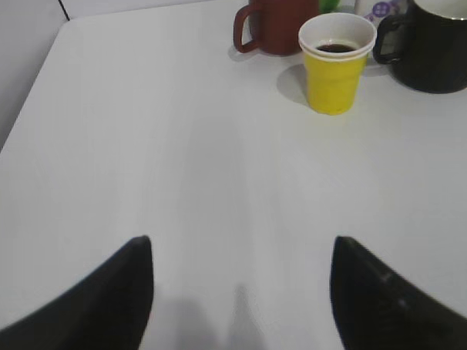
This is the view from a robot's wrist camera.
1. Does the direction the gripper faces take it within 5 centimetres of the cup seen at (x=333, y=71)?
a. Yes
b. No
b. No
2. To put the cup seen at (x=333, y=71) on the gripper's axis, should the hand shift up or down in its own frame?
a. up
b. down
a. up
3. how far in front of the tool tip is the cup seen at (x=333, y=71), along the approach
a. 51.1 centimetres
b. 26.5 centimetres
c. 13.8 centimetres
b. 26.5 centimetres
